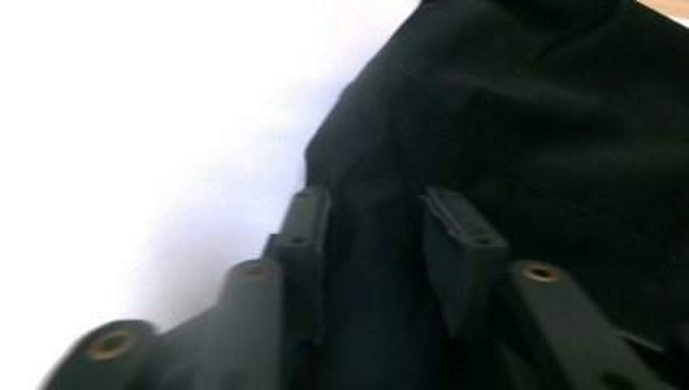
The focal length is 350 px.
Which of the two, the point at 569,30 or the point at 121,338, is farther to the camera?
the point at 569,30

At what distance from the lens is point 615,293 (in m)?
0.116

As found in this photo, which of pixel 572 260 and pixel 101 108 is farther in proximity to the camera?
pixel 101 108

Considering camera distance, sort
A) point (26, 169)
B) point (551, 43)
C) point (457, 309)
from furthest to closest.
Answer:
point (551, 43) > point (26, 169) > point (457, 309)

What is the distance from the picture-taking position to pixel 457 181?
0.423ft

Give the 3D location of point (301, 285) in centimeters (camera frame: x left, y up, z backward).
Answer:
(0.9, -1.9, -7.5)

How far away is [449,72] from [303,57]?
0.070 m

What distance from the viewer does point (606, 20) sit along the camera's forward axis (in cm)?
17.3

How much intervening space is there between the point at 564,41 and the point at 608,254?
0.110 meters

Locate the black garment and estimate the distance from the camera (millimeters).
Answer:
(535,122), 143 millimeters

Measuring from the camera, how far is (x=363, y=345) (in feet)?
0.310

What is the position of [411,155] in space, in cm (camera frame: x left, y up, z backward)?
(-2.5, 1.5, -13.3)

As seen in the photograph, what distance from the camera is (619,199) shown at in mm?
128

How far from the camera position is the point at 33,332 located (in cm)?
11.3

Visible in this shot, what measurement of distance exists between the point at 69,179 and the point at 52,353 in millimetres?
65

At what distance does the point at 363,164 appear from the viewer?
0.133 meters

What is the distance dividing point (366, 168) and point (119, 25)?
0.153 meters

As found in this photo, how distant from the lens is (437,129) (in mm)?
135
